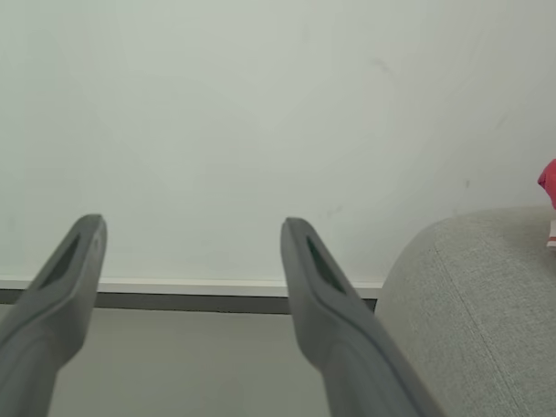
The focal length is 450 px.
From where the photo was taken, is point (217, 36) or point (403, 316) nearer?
point (403, 316)

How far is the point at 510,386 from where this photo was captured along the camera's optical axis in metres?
0.306

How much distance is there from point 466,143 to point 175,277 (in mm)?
512

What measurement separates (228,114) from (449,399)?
461 mm

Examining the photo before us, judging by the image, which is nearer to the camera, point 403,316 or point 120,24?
point 403,316

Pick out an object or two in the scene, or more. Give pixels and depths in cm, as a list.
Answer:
- seat (491, 330): 34.4 cm

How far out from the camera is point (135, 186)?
0.712 m

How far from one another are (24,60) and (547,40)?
711 millimetres

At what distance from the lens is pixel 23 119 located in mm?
655

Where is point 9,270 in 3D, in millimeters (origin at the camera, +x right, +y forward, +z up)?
(-521, 799, -122)

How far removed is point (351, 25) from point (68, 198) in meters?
0.520

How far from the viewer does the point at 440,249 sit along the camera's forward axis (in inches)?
17.41

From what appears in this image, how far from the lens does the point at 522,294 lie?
35.8 centimetres

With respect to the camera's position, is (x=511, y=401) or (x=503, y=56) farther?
(x=503, y=56)

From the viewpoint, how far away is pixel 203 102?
0.645 meters

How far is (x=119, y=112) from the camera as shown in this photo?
0.652m

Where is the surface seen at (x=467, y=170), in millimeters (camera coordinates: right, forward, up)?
(268, 694, 56)

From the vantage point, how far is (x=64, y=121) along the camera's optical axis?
2.162ft
